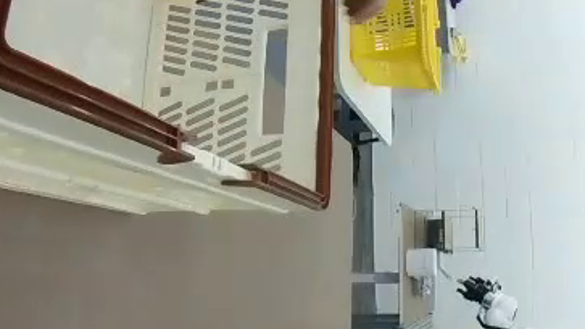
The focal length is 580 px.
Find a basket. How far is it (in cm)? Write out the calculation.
Location: (395, 52)
Endpoints: (352, 34), (435, 34)
Size in pixels = 435 - 352 = 83 px
Actual size: about 21.0 cm
Distance from the camera = focal length * actual size / size in pixels = 580 * 21.0 / 83 = 146.7 cm
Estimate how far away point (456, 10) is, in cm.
466.7
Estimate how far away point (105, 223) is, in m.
0.516
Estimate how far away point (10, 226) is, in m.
0.401
